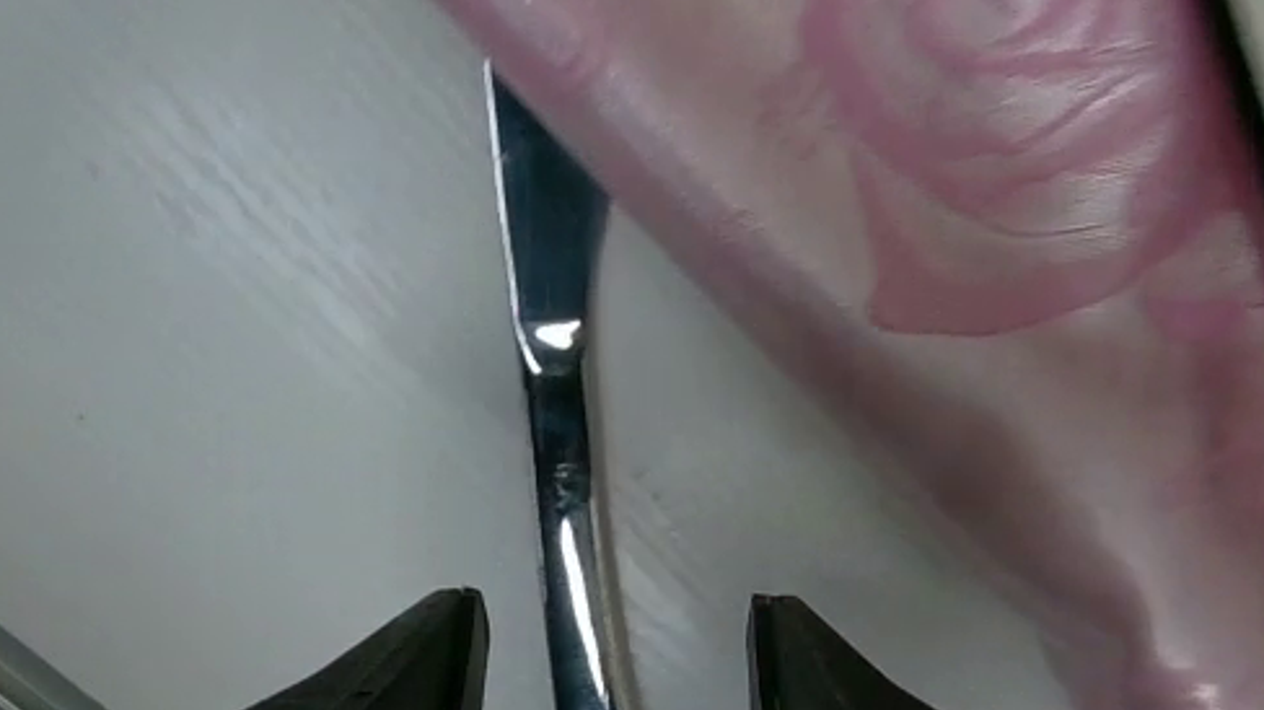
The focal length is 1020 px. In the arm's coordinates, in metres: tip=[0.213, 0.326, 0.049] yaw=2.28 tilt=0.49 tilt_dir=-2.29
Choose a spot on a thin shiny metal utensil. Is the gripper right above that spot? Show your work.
Thin shiny metal utensil: at (553, 200)
Spot straight below the gripper: (636, 520)
Offset right in the image ≈ -0.012 m
Offset up in the image ≈ 0.055 m
Image right, in the arm's axes = (cos(yaw), sin(yaw)) = (cos(2.28), sin(2.28)) = (-0.651, 0.759)
Image up, in the arm's axes = (-sin(yaw), cos(yaw)) = (-0.759, -0.651)
Move = offset right × image right + offset up × image up = -0.012 × (-0.651, 0.759) + 0.055 × (-0.759, -0.651) = (-0.034, -0.045) m
Target = tip + move = (0.213, 0.326) + (-0.034, -0.045) = (0.179, 0.281) m
Length of the move = √((-0.034)² + (-0.045)²) = 0.056 m
Lined up (within 0.02 m)? 0.056 ≥ 0.02, so no
